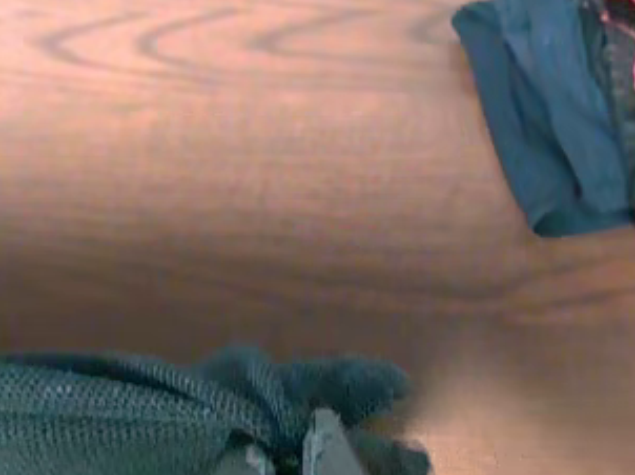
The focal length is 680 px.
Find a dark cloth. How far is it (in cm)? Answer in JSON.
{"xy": [518, 30], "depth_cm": 49.7}
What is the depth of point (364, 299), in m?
0.46
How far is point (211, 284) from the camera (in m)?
0.48
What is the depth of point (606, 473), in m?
0.39
